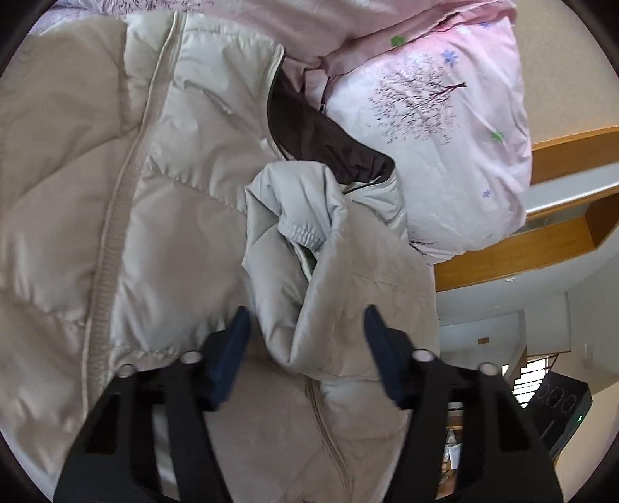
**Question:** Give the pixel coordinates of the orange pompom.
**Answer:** I can't spot any orange pompom.

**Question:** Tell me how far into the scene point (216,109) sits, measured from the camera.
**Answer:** ~13 centimetres

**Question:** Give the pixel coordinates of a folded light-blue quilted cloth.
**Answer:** The camera can't see the folded light-blue quilted cloth from here.

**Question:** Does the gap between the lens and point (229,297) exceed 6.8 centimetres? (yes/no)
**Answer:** yes

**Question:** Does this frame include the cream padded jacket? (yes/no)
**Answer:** yes

